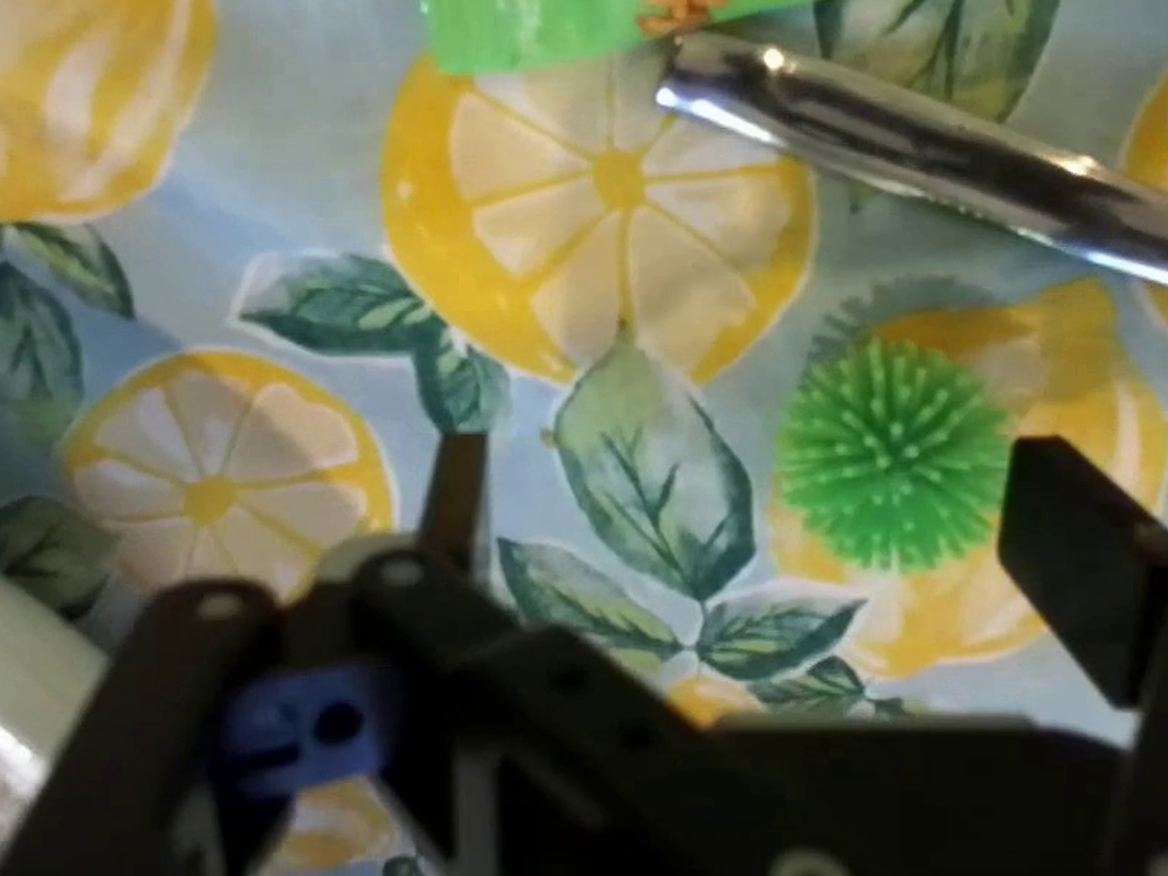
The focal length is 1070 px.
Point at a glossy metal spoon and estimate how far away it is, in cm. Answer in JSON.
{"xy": [904, 144], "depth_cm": 17.6}
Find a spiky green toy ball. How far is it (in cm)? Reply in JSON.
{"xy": [891, 438], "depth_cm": 19.9}
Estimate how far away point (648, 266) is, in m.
0.20
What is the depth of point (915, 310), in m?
0.19
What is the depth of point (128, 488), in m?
0.24
